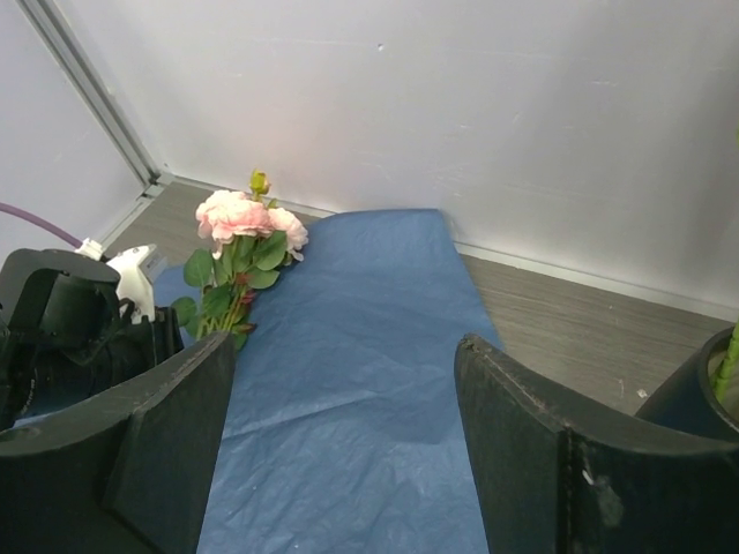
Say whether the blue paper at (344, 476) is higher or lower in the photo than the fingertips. Lower.
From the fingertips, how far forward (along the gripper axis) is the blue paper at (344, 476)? ~3.0 inches.
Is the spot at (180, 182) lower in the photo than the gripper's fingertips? No.
